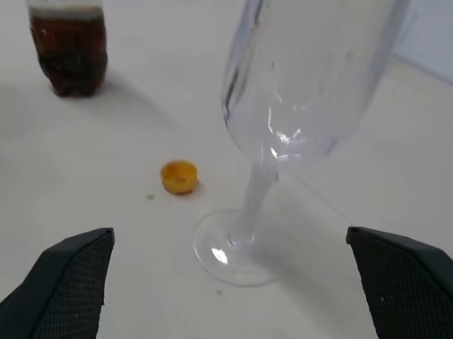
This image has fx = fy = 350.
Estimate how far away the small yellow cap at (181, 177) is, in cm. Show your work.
Actual span ≈ 2.8 cm
Opposite edges: (161, 177), (196, 177)
Span in the image = 196 − 161 = 35 px
Depth = focal length × actual span ÷ span in the image = 350 × 2.8 ÷ 35 = 28.0 cm
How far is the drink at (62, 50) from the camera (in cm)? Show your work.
Actual span ≈ 6.2 cm
Opposite edges: (38, 52), (106, 49)
Span in the image = √((106 − 38)² + (52 − 49)²) = 68 px
Depth = focal length × actual span ÷ span in the image = 350 × 6.2 ÷ 68 = 31.9 cm
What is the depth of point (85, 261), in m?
0.080
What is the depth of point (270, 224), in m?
0.276
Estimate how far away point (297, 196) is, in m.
0.304
